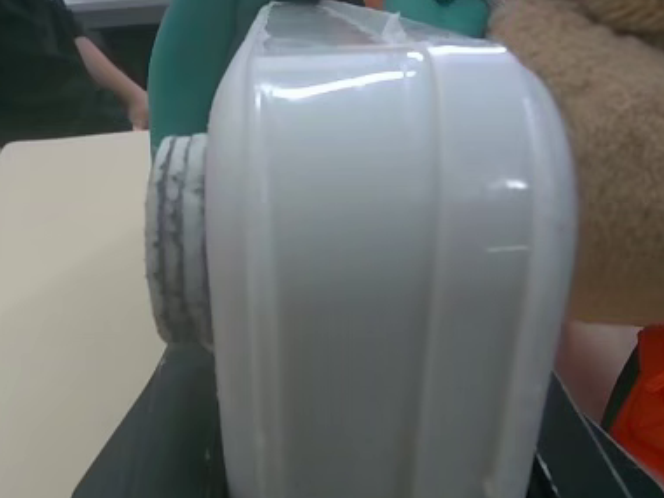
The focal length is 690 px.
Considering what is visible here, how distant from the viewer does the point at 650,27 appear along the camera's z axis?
4.14 inches

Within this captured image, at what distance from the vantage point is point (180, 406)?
0.066 metres

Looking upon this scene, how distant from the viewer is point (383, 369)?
56 millimetres

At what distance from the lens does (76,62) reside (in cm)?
90.5

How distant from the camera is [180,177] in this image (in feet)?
0.206

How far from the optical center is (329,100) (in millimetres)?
60

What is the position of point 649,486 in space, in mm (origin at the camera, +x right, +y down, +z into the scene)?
(28, 21, 63)

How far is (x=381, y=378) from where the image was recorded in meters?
0.056

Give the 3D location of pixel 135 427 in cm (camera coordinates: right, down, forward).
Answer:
(-1.9, 1.7, 6.4)

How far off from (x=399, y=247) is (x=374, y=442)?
16 mm

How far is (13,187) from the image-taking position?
1.529 feet

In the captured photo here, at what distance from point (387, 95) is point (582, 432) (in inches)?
1.44

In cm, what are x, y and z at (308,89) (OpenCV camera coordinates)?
(-0.2, -1.4, 6.0)

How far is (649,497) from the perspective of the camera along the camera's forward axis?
0.062 meters
